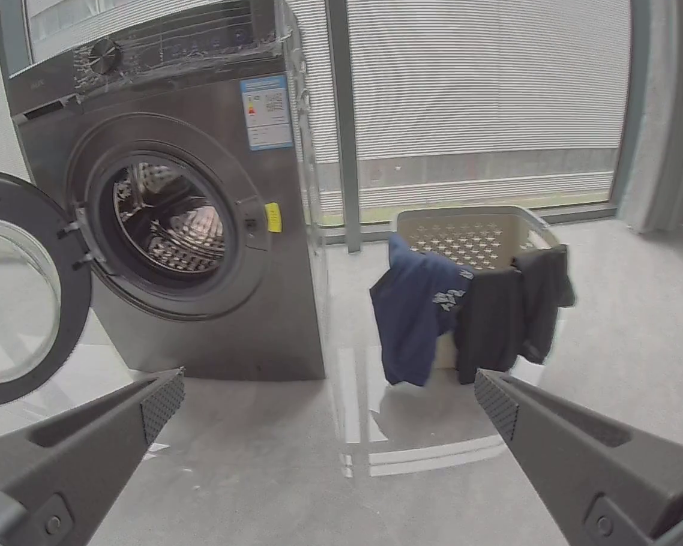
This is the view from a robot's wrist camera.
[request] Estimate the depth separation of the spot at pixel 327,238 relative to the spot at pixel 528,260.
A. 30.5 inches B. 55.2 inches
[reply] A
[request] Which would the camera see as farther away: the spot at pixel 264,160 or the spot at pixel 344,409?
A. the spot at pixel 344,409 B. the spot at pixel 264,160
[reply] A
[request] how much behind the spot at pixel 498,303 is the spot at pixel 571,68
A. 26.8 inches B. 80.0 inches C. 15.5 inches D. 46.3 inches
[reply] C
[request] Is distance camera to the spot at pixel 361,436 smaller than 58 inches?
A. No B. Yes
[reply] B
